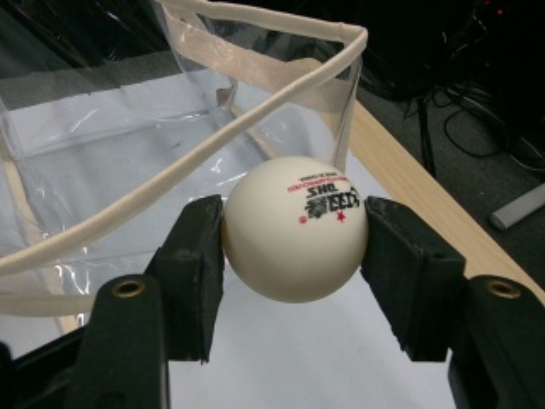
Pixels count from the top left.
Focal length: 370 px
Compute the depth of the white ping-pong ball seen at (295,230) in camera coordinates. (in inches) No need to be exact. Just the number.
3
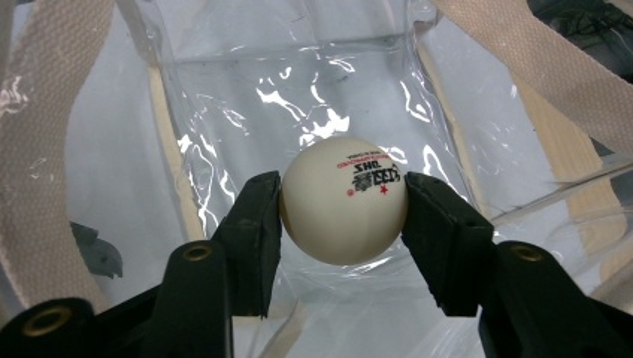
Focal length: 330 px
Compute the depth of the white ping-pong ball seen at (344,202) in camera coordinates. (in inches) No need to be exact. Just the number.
3
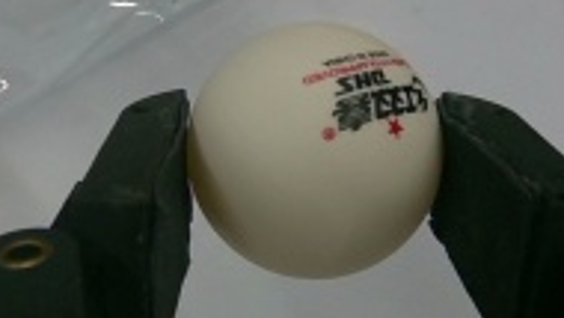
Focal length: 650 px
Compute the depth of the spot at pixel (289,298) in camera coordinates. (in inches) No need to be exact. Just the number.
8
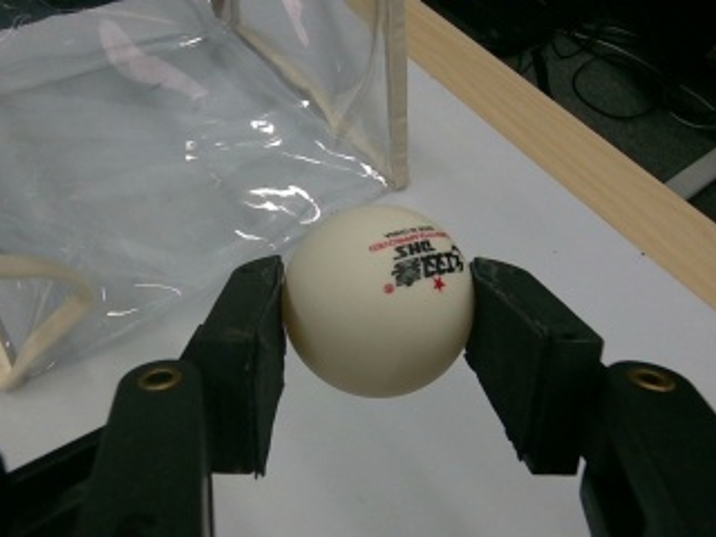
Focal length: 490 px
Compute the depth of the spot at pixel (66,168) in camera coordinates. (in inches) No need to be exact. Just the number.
11
